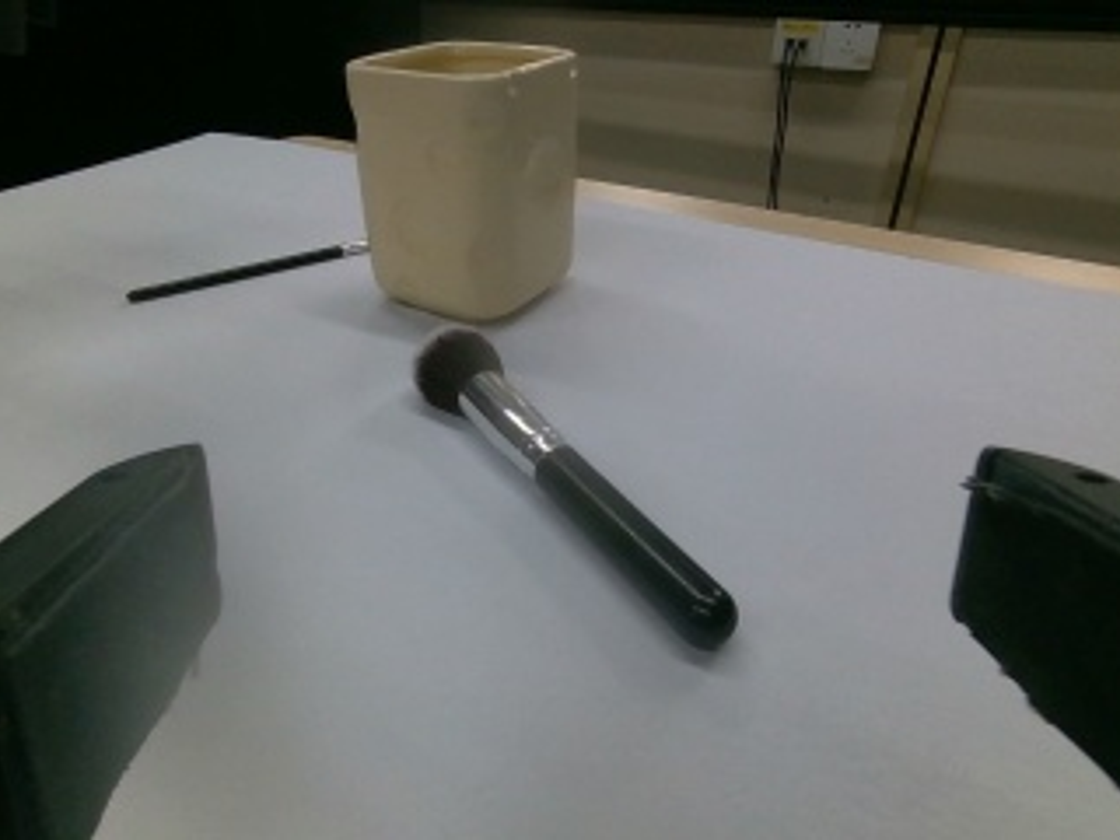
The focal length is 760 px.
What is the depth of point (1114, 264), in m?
1.281
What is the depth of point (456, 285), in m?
0.344
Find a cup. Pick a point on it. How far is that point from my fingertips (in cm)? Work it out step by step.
Where the fingertips would meet: at (573, 462), depth ≈ 11.2 cm
Cup: at (460, 103), depth ≈ 29.6 cm
Forward = object depth − fingertip depth = 29.6 − 11.2 = 18.4 cm
Right of the fingertips ≈ -3.0 cm
Down from the fingertips ≈ -12.9 cm
Distance = √(forward² + right² + down²) = √(18.4² + (-3.0)² + (-12.9)²) = 22.7 cm
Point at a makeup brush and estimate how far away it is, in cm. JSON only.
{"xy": [467, 386], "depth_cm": 28.1}
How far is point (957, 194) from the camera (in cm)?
135.0
